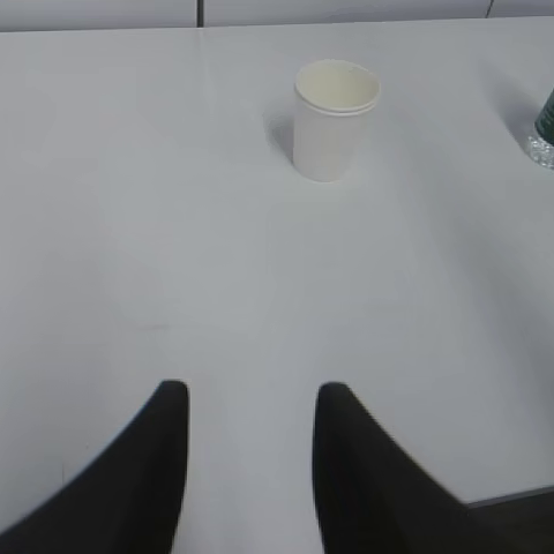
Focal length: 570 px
Check the distance from my fingertips to the cup. I need it in mm. Answer: 432
